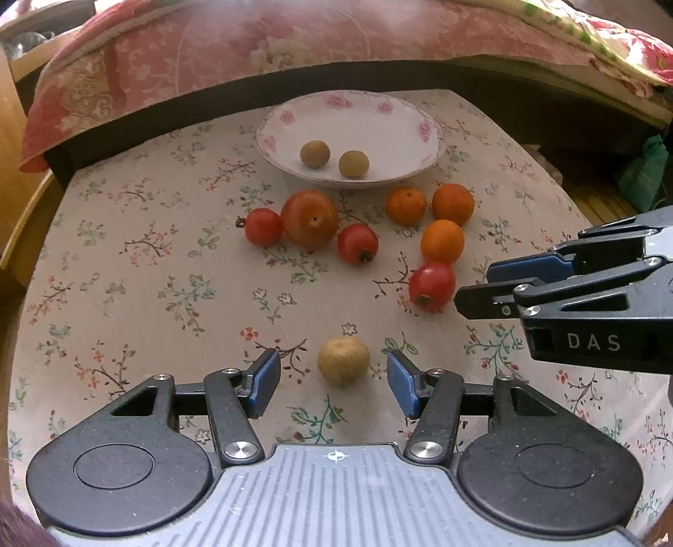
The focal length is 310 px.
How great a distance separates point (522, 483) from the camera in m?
0.041

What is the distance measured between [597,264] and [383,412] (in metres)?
0.148

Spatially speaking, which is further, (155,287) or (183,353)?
(155,287)

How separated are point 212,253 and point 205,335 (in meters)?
0.071

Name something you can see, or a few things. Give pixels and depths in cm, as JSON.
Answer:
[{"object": "tan longan", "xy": [342, 360], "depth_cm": 16.4}, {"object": "plate", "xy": [404, 126], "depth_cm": 31.1}]

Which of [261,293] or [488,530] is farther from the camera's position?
[261,293]

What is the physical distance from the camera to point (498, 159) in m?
0.307

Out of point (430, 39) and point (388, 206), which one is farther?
point (430, 39)

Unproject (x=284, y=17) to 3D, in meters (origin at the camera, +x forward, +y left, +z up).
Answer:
(0.278, 0.063, 0.328)

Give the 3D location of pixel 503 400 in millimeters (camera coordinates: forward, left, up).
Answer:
(74, -47, -33)

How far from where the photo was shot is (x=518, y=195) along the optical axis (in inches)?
10.79

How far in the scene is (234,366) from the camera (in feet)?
0.601

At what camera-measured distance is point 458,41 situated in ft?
1.092

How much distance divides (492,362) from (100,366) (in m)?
0.272

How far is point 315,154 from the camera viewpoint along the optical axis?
268mm

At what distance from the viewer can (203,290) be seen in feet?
0.699

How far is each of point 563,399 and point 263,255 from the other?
0.246m

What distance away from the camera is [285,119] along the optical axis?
30.6cm
